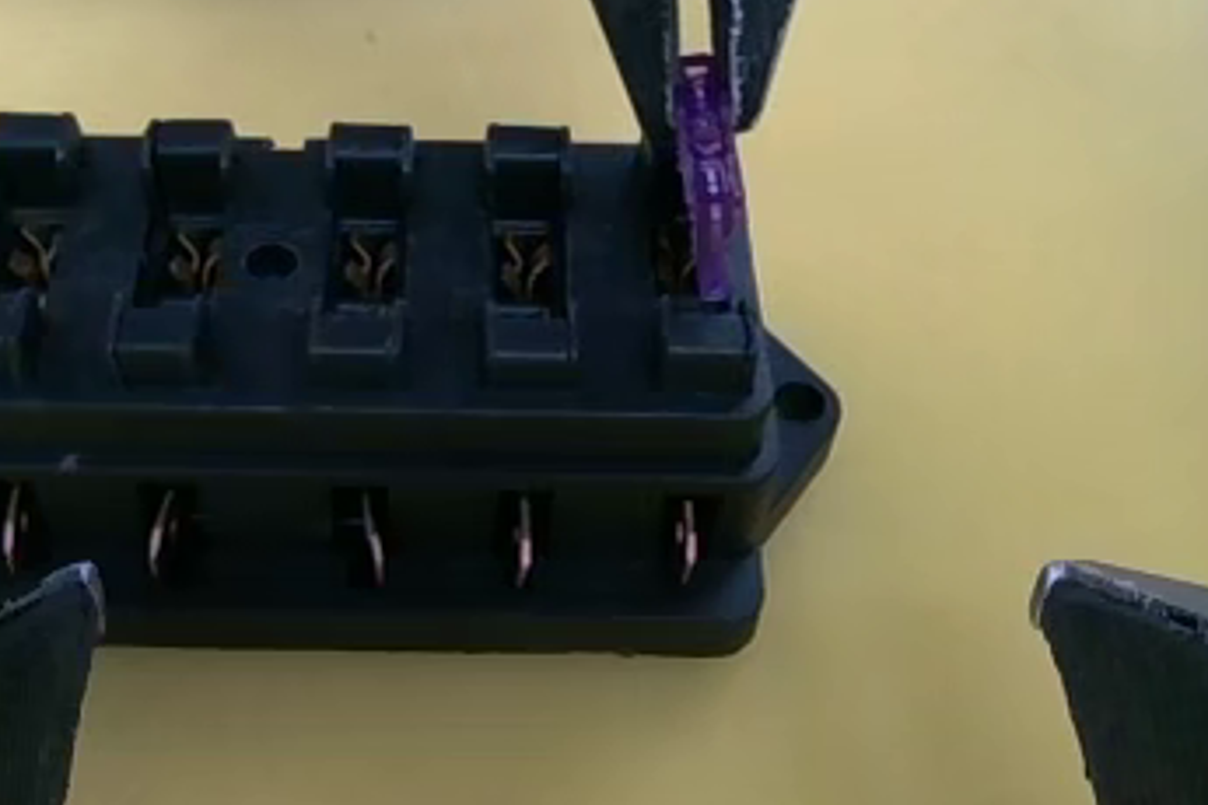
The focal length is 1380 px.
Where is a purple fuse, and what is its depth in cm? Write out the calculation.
Pixel: (702, 92)
Opposite edges: (694, 56), (728, 295)
Size in pixels = sqrt((728 - 694)^2 + (295 - 56)^2) = 241 px
True size: about 2.1 cm
Distance = focal length * true size / size in pixels = 1380 * 2.1 / 241 = 12.0 cm
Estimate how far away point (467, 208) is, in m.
0.130
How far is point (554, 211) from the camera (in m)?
0.129
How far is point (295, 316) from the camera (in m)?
0.123
